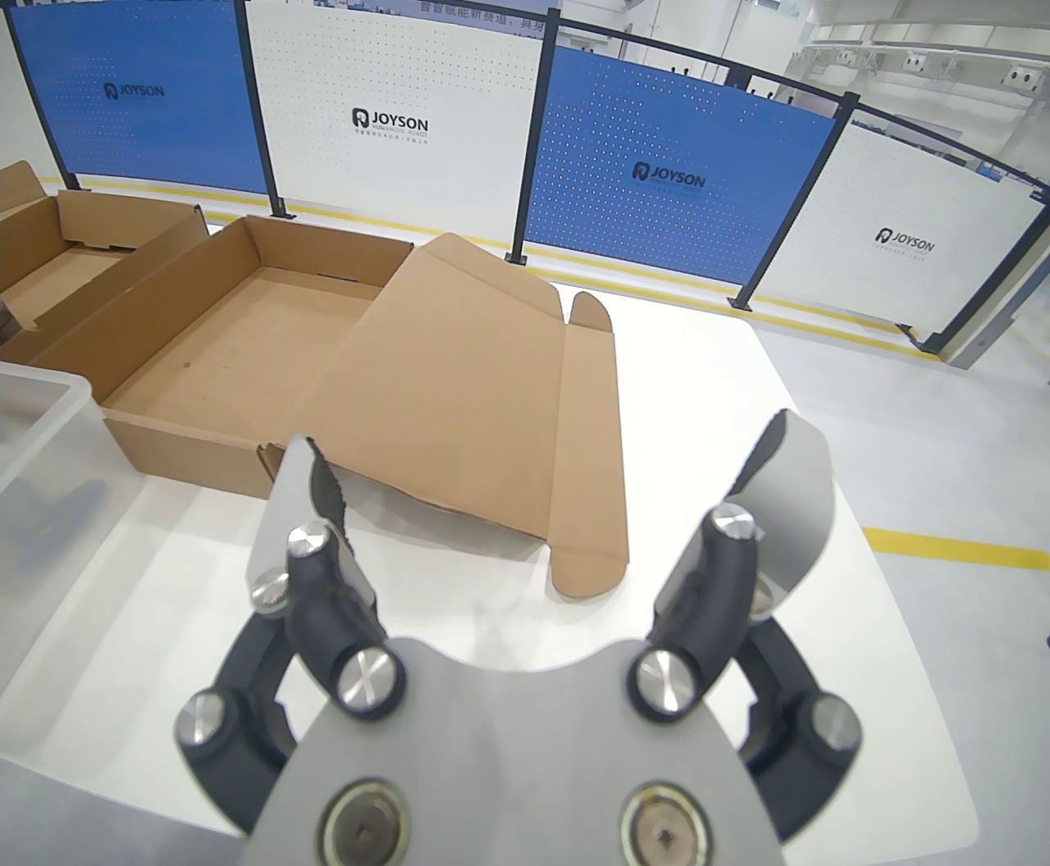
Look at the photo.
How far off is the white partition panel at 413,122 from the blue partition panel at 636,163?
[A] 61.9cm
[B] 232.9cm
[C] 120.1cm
[C] 120.1cm
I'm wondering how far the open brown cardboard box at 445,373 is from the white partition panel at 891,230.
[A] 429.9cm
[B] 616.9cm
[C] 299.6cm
[C] 299.6cm
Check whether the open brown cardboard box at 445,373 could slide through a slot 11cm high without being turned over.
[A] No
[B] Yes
[B] Yes
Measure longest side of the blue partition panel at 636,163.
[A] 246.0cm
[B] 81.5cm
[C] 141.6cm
[C] 141.6cm
